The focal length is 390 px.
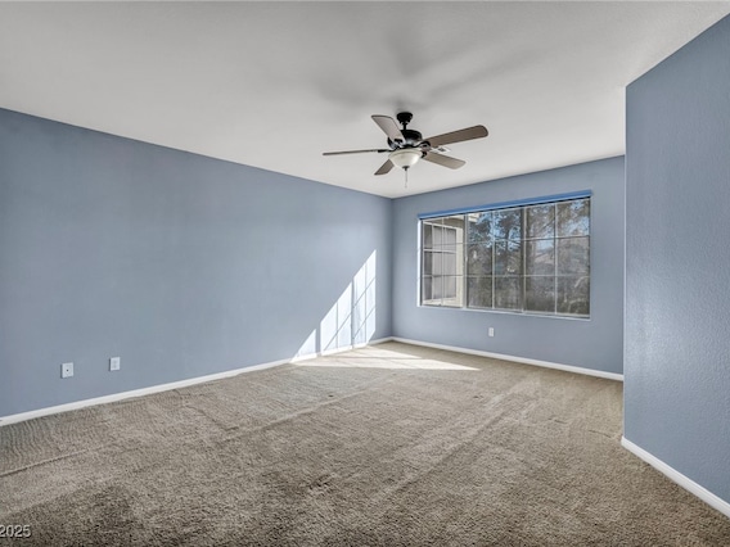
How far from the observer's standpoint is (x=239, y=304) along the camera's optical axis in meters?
4.65

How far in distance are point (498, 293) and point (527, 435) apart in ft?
9.40

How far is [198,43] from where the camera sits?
87.2 inches

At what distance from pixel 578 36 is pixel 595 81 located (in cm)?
64

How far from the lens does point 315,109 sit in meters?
3.09

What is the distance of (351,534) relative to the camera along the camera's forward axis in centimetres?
185

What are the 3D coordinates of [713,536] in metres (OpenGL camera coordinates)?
(1.65, -1.24, -1.81)

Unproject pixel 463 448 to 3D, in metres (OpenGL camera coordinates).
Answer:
(0.69, -1.23, -2.71)

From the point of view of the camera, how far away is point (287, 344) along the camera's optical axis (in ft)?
16.9

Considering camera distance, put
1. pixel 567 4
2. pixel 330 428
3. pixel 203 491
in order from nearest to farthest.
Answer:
pixel 567 4, pixel 203 491, pixel 330 428

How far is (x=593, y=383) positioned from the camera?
4.23 meters

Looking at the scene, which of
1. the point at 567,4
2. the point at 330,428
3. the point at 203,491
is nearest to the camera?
the point at 567,4

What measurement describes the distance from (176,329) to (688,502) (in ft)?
14.1

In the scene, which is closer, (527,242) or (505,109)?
(505,109)

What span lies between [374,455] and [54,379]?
283cm

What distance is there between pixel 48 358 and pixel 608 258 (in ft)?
18.6

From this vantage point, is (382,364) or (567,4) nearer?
(567,4)

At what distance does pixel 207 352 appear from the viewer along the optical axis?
14.2 feet

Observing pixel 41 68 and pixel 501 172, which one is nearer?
pixel 41 68

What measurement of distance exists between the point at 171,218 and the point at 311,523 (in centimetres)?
330

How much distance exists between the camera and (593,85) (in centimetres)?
269

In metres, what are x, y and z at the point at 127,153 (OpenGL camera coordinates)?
(-2.28, 1.16, -3.77)

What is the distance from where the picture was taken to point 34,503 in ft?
6.86
